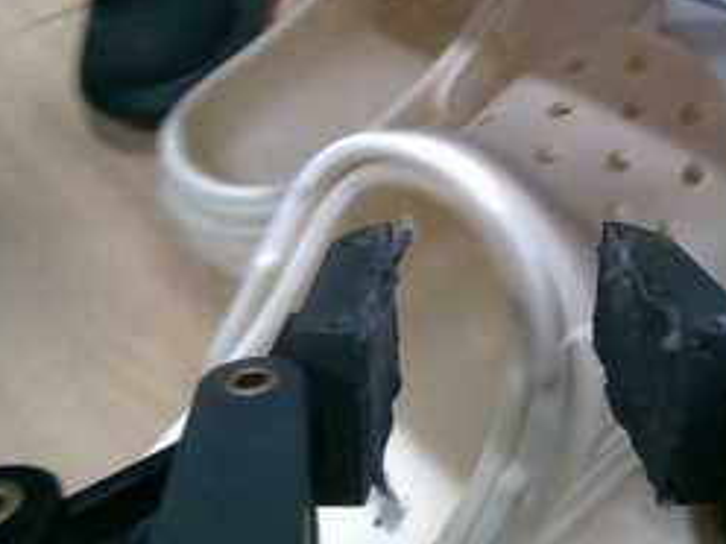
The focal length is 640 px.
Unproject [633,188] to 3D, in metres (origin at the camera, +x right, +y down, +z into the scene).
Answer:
(0.075, -0.023, 0.167)

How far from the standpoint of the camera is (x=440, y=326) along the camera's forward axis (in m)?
0.232

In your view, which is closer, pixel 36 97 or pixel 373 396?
pixel 373 396

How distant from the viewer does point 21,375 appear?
25.2cm

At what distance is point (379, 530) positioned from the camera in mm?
199

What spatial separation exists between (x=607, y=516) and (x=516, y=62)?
0.518 feet

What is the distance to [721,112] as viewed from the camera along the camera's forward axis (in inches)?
7.00

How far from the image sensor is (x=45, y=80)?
363 millimetres

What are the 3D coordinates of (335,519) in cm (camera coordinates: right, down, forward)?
(-0.8, 7.7, 20.4)

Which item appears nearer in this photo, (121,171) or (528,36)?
(528,36)

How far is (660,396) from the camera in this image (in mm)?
75

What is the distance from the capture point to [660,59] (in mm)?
193

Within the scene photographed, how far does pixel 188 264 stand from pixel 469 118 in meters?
0.131

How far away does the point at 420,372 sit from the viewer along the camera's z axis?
0.227 metres

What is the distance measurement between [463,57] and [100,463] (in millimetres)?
182

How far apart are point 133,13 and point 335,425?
0.330 meters

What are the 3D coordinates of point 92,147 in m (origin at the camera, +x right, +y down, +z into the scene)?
(-0.129, -0.061, 0.324)

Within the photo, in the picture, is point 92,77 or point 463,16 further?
point 92,77

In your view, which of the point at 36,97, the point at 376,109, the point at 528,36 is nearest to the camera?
the point at 528,36

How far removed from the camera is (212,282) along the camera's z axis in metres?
0.266

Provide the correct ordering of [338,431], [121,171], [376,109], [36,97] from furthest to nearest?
[36,97]
[121,171]
[376,109]
[338,431]

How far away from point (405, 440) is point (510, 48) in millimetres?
140
